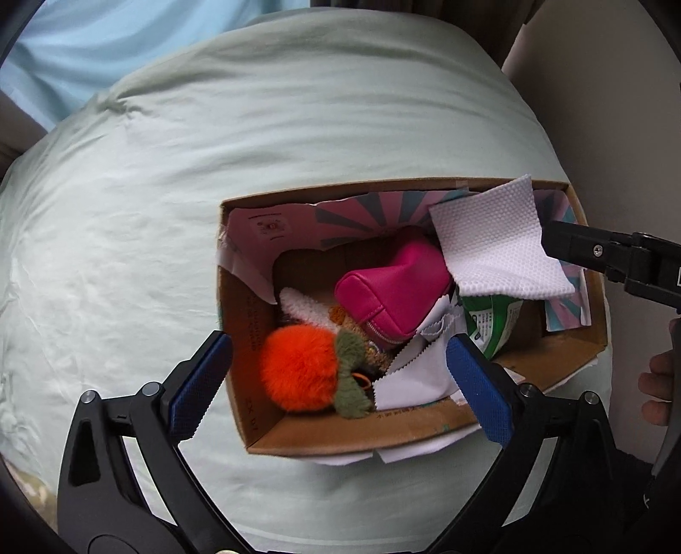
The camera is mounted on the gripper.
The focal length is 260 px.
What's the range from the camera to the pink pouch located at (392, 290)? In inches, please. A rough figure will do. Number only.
6
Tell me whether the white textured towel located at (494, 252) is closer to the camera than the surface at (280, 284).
yes
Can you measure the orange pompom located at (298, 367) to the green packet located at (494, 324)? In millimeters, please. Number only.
142
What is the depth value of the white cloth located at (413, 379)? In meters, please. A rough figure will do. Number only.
0.17
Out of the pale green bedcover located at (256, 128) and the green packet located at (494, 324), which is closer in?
green packet
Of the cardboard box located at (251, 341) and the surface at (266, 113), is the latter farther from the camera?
yes
